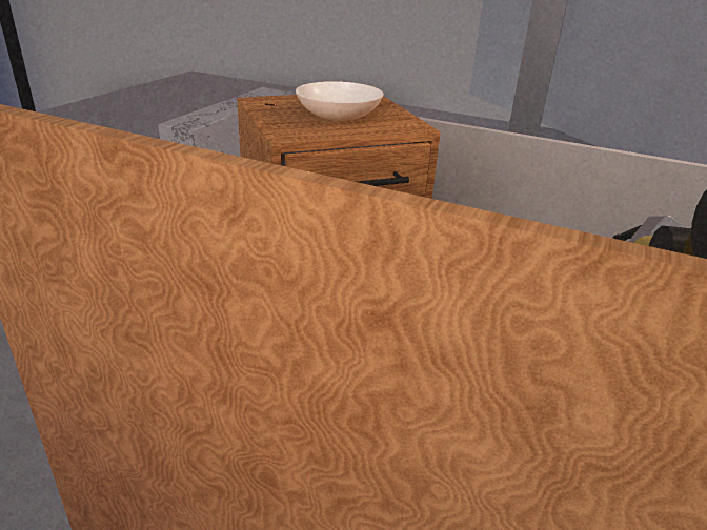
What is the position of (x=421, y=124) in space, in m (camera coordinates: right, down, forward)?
(0.120, -0.249, 0.998)

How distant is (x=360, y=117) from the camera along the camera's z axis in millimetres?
995

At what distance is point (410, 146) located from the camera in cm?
94.7

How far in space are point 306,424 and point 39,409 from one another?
526 millimetres

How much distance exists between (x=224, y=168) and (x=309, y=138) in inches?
16.65

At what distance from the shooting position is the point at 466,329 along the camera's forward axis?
1.541 feet

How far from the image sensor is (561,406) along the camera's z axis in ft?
1.52

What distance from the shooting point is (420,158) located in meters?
0.96

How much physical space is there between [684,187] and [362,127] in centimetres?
84.0

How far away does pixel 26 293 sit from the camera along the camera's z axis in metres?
0.74

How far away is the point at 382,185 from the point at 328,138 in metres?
0.13

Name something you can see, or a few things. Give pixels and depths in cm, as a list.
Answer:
- bowl [339, 96]: 107.0 cm

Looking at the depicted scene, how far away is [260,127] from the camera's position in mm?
941

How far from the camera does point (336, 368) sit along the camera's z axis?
556 mm

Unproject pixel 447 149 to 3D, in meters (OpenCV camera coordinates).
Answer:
(0.255, -0.313, 1.528)
